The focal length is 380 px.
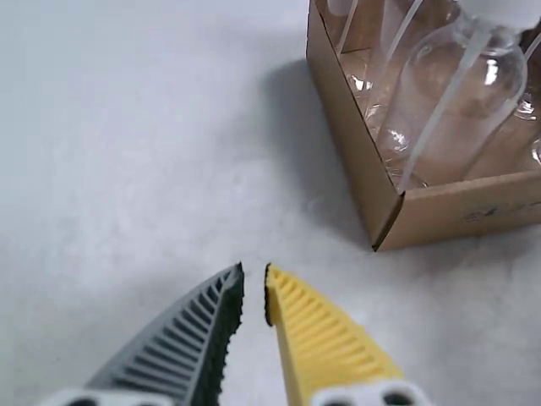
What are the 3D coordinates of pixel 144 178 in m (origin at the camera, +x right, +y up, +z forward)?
(-0.079, 0.017, 0.240)

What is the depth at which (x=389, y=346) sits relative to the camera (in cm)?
19.0

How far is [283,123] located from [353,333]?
0.183 metres

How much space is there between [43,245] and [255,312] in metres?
0.126

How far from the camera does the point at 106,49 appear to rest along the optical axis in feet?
0.989

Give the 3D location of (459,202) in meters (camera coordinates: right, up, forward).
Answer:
(0.084, 0.001, 0.171)

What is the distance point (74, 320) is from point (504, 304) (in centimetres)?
22.3

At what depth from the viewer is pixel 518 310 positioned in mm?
198

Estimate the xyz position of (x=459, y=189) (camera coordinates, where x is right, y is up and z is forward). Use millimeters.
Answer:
(79, 6, 161)

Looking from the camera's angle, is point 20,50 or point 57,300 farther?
point 20,50

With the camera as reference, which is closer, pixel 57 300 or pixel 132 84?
pixel 57 300

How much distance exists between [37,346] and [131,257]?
0.061 m

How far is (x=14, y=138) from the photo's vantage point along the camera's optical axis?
25.6cm

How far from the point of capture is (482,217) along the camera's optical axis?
0.637 feet

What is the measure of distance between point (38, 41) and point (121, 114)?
0.379 feet

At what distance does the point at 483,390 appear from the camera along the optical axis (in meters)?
0.181

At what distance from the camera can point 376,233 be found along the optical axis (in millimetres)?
202

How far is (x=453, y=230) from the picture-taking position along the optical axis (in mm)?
203

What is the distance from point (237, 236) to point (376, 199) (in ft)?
0.268

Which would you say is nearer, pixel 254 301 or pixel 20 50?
pixel 254 301

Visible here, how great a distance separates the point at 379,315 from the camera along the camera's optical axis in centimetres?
19.8
